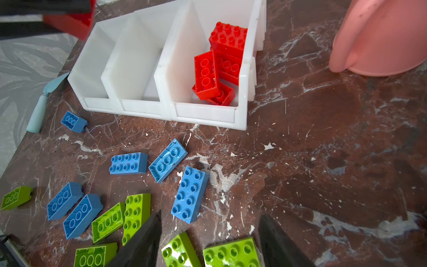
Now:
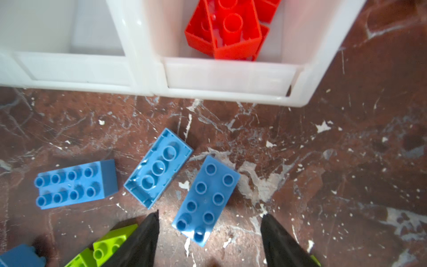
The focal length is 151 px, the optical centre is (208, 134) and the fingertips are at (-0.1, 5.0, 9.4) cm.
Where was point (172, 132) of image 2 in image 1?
[177, 141]
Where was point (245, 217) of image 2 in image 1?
[211, 200]
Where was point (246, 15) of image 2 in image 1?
[212, 78]
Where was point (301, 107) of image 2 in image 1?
[255, 133]
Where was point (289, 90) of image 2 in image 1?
[234, 120]
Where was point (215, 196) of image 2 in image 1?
[191, 187]
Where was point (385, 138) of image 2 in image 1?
[313, 158]
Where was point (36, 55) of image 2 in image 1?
[128, 100]
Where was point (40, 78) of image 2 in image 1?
[126, 110]
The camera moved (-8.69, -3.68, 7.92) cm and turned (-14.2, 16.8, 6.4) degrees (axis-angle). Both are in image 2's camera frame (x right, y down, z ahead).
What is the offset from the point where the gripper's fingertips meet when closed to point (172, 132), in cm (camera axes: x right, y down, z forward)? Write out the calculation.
Same point in image 1: (177, 141)
Lens distortion: small
With the camera's turn undone = (177, 141) rotated by (14.2, -16.8, -6.4) degrees = (124, 108)
Shift in x = 124 - 172 = -48 px
Pixels from centre = 124 - 208 = -84 px
Depth = (focal length * move right - pixels from centre * move ahead) / shift = (151 * (-8.69) - (-84) * 7.92) / (-48) = (-1312.19 - (-665.28)) / (-48) = -646.91 / (-48) = 13.5 cm
Right of the camera = (x - centre x) * depth / focal length = (172 - 208) * 13.5 / 151 = -3.2 cm
Down from the camera = (y - centre y) * depth / focal length = (132 - 134) * 13.5 / 151 = -0.2 cm
From the fingertips = (right, down, depth) - fingertips = (-3.2, -0.2, 13.5) - (-0.1, 5.0, 9.4) = (-3.1, -5.2, 4.1) cm
If I closed now, would that point be between the fingertips? no
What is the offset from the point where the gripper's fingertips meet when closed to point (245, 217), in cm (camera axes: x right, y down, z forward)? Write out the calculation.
Same point in image 1: (211, 200)
Lens distortion: small
With the camera's turn undone = (211, 200) rotated by (14.2, -16.8, -6.4) degrees = (172, 162)
Shift in x = 172 - 245 = -73 px
Pixels from centre = 172 - 208 = -36 px
Depth = (focal length * move right - pixels from centre * move ahead) / shift = (151 * (-8.69) - (-36) * 7.92) / (-73) = (-1312.19 - (-285.12)) / (-73) = -1027.07 / (-73) = 14.1 cm
Right of the camera ≈ 3.5 cm
Down from the camera ≈ 7.3 cm
From the fingertips = (right, down, depth) - fingertips = (3.5, 7.3, 14.1) - (-0.1, 5.0, 9.4) = (3.6, 2.3, 4.7) cm
If I closed now, would that point be between the fingertips? no
